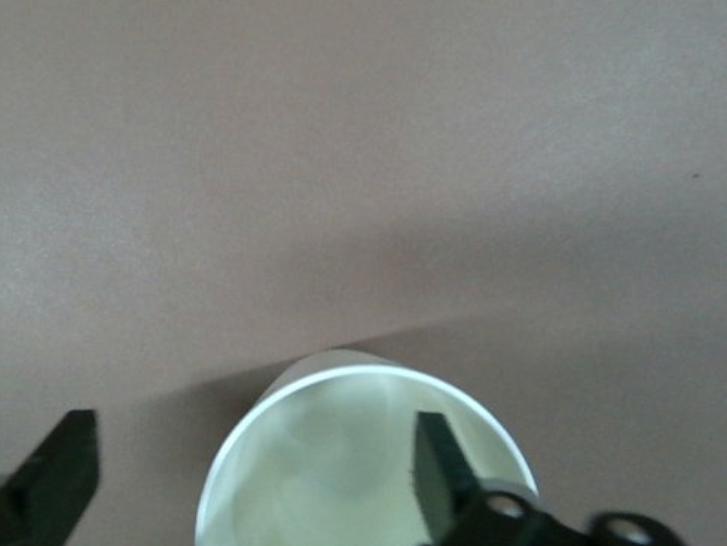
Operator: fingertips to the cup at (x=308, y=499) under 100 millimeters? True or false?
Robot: True
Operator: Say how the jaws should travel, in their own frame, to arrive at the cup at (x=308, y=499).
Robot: 16 millimeters right / 36 millimeters down / 34 millimeters forward
